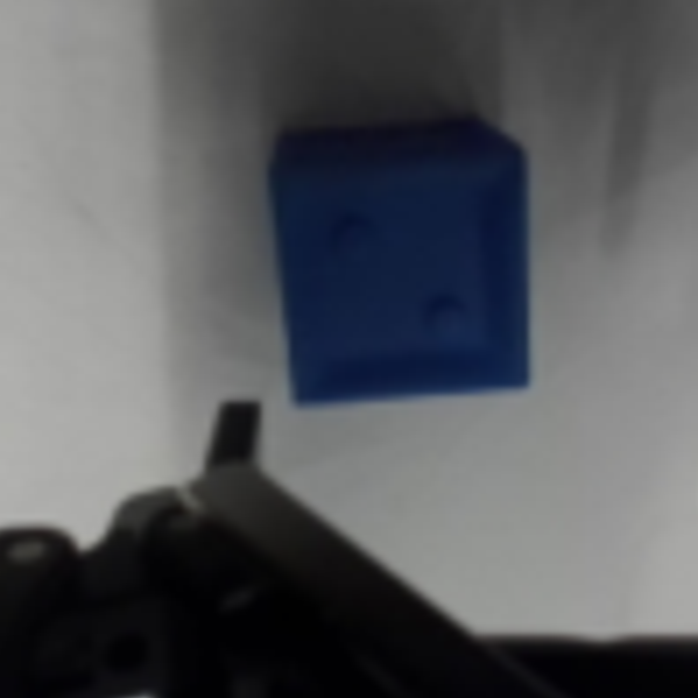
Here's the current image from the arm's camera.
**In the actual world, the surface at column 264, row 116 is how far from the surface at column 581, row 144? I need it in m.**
0.084 metres

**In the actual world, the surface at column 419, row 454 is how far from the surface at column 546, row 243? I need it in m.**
0.072 metres

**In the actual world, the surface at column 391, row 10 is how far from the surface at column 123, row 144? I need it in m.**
0.078 metres

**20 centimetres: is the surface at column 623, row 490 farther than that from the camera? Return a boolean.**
true

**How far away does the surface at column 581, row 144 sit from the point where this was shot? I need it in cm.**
22.6 centimetres

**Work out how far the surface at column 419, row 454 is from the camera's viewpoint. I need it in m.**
0.255 metres

